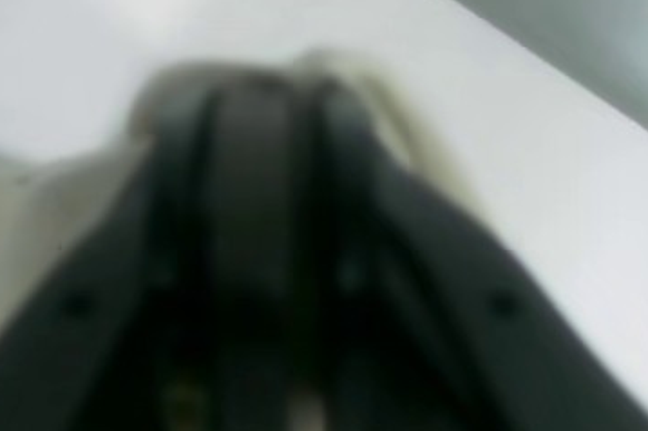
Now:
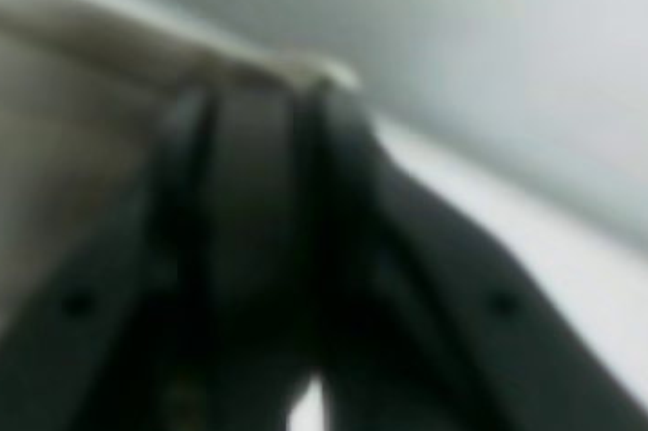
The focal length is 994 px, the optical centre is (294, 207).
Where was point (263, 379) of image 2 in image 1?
on the gripper
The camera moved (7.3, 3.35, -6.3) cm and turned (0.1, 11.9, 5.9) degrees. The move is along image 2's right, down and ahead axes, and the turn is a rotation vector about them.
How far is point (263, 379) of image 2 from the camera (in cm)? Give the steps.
Match in image 1: it moves with the camera, so can't triangulate
Depth ≈ 9.5 cm
